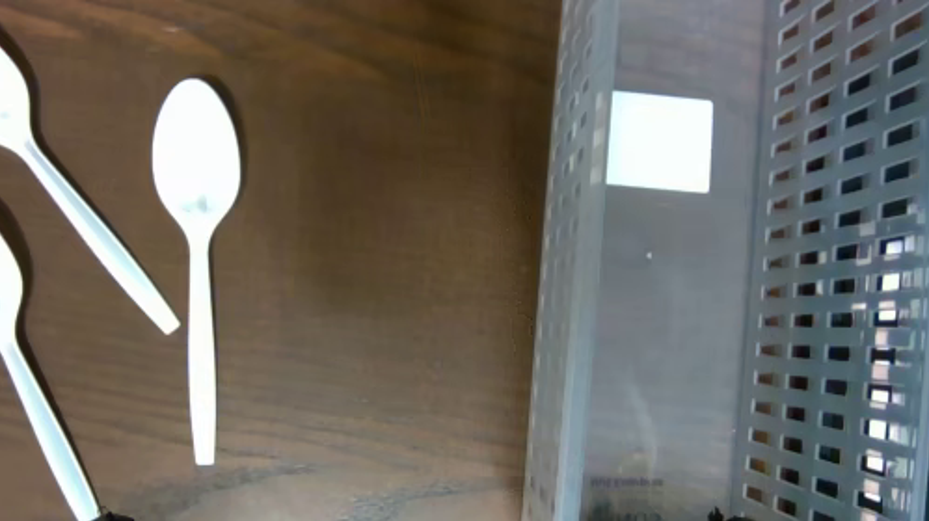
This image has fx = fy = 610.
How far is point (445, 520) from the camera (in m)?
0.29
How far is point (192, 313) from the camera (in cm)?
27.4
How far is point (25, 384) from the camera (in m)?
0.27
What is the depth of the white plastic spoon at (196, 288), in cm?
27.5
